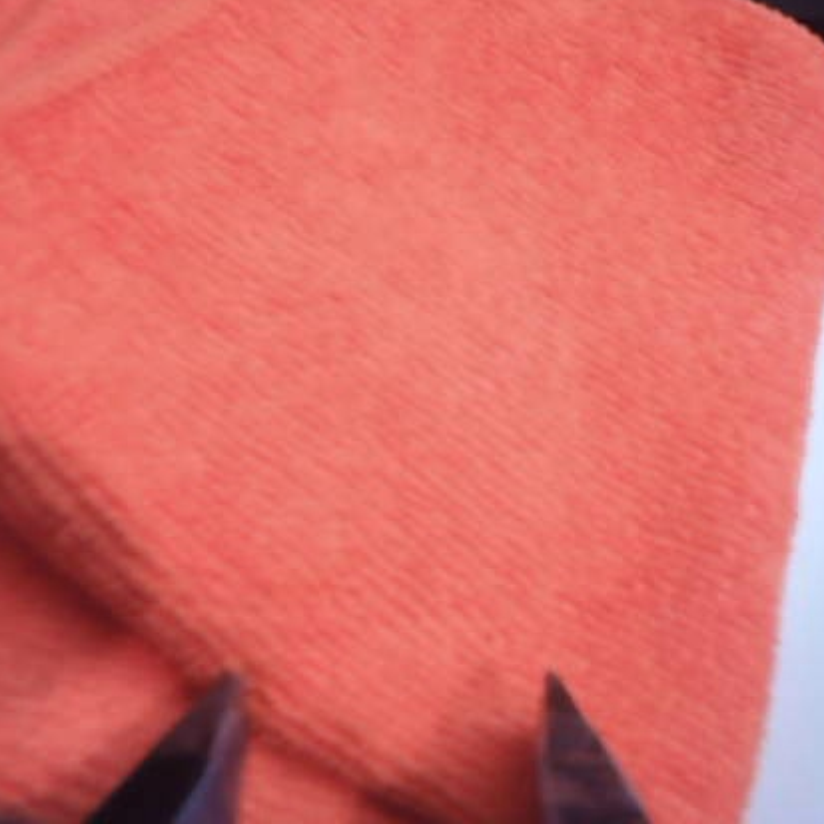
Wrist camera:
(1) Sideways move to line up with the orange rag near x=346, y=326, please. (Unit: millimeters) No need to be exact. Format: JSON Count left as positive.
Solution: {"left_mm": 11}
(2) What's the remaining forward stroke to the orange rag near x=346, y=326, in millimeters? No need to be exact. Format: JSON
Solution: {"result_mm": 55}
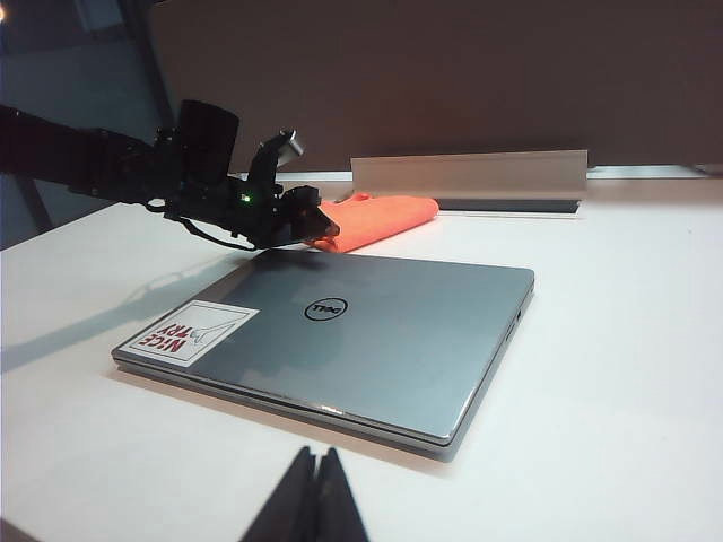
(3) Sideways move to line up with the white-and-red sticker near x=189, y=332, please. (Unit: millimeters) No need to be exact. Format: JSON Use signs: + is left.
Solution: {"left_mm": 158}
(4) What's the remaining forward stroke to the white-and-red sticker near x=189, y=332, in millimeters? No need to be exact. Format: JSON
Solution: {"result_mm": 300}
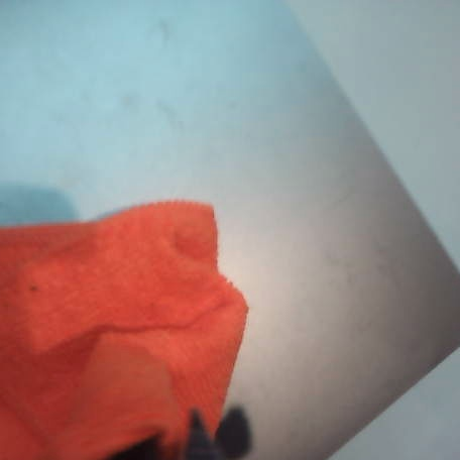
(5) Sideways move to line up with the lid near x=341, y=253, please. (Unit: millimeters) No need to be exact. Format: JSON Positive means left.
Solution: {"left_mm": -61}
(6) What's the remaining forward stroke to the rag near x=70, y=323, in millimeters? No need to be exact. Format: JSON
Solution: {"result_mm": 50}
